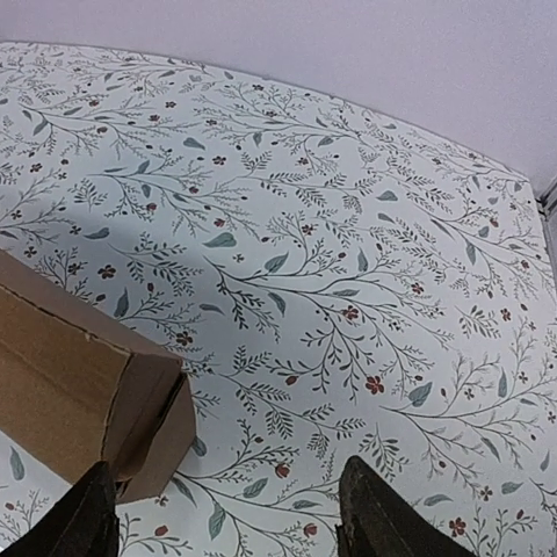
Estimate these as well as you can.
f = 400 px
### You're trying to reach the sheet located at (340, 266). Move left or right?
Right.

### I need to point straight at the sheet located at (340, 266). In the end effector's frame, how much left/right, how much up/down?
Right: 0.125 meters; down: 0.072 meters.

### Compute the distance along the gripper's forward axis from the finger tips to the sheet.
0.307 meters.

